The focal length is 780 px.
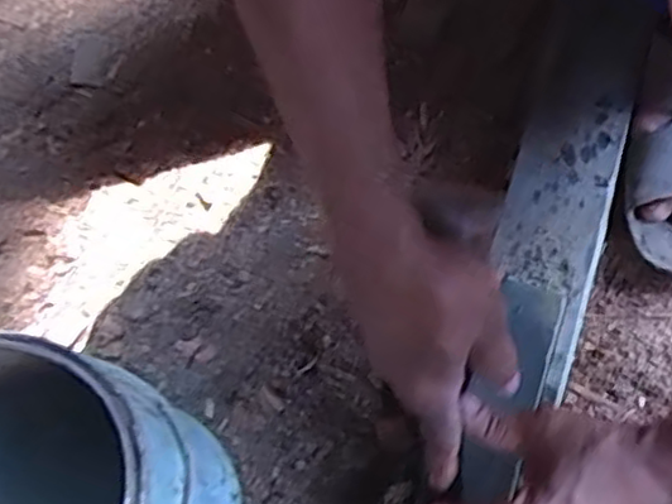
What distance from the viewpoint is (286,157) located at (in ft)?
2.219

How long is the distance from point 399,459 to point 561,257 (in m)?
0.189

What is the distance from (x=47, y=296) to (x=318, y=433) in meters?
0.252

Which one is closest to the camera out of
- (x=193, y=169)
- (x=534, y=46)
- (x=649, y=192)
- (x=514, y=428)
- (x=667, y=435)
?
(x=667, y=435)

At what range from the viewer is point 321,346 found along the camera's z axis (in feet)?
2.009

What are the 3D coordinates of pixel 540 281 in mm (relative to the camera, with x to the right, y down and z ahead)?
(147, 20, 548)

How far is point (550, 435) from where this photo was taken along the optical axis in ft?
1.414

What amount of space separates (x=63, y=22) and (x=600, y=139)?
0.499 m

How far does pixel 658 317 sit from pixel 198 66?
443 mm

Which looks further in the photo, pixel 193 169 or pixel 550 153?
pixel 193 169

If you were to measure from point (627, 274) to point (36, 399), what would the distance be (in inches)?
16.15

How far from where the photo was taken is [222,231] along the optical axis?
0.670 m

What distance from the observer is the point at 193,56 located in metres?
0.732

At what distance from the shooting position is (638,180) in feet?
1.810

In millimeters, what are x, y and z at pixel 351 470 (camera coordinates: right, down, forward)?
(13, 160, 574)

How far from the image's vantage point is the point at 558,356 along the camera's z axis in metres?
0.529

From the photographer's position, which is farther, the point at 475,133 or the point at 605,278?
the point at 475,133

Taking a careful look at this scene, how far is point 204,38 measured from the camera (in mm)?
736

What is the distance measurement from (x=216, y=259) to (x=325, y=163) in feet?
0.956

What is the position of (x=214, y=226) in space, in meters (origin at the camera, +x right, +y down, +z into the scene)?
(-0.094, -0.019, 0.675)

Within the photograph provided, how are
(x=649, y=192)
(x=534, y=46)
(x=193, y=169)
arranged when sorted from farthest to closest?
(x=193, y=169) > (x=534, y=46) > (x=649, y=192)

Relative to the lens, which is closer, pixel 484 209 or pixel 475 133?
pixel 484 209

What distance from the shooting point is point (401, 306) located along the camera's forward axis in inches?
15.30
